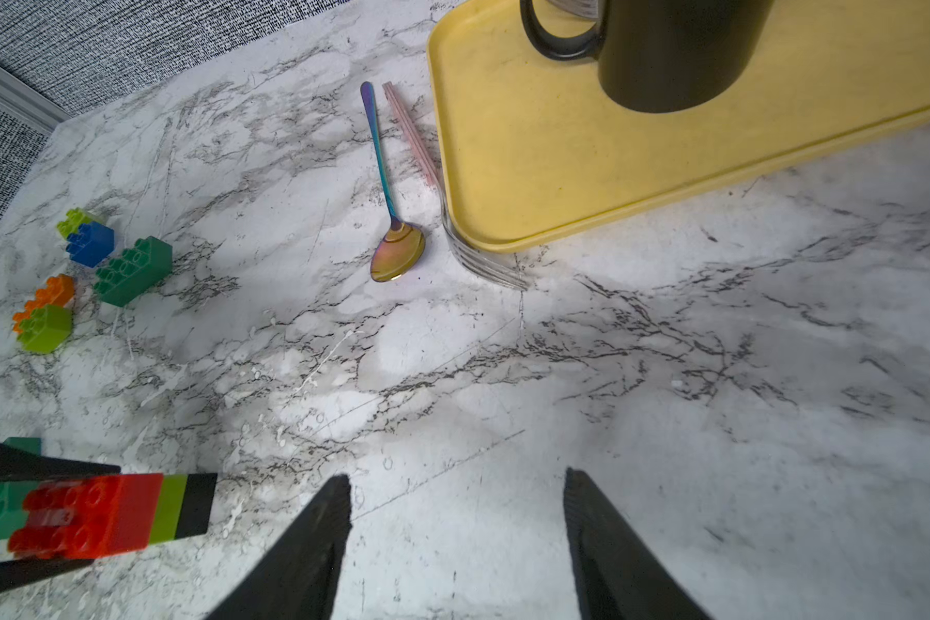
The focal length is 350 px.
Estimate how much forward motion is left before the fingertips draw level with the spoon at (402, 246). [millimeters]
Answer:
151 millimeters
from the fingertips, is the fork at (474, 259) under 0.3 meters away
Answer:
Yes
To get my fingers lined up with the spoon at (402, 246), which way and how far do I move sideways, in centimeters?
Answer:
Left: 3.5 centimeters
